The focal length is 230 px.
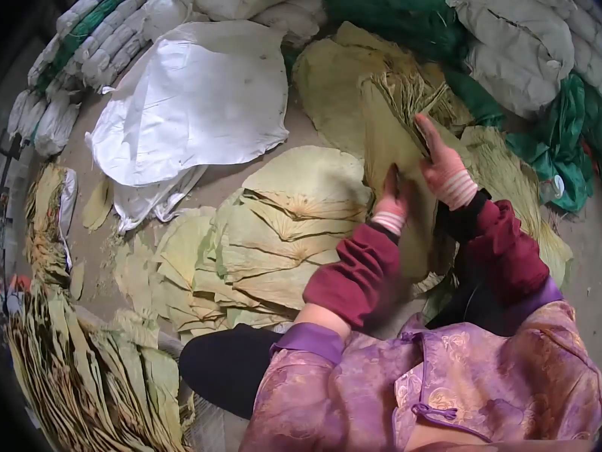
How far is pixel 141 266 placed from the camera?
83.1cm

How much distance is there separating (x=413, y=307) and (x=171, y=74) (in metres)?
1.358

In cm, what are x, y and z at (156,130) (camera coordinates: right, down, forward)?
(-64.4, -41.0, 81.0)

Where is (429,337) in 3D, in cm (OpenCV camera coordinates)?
(14.0, 12.6, 20.8)

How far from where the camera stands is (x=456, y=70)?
74.3 centimetres

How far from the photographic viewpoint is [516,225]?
214 millimetres

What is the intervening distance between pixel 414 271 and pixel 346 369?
33.1cm

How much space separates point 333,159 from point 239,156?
341 millimetres

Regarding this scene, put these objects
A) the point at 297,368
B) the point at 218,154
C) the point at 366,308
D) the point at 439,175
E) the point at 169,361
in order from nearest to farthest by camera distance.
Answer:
the point at 297,368 → the point at 439,175 → the point at 366,308 → the point at 169,361 → the point at 218,154

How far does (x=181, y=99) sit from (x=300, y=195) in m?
0.694

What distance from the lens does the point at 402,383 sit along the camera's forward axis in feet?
0.496

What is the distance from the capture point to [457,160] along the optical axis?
10.65 inches

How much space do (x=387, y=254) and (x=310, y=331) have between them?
0.546 ft

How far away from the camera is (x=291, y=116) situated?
842 millimetres

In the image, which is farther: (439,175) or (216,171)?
(216,171)

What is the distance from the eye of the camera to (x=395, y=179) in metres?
0.420

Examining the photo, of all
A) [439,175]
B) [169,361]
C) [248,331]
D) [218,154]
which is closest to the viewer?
[439,175]

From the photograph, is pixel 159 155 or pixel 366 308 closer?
pixel 366 308

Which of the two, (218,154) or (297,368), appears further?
(218,154)

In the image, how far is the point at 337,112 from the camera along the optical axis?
0.771 metres

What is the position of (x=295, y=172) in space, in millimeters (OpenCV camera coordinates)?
(-20, -177, 759)

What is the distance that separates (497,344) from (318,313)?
266mm

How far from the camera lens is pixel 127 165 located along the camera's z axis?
2.681 feet
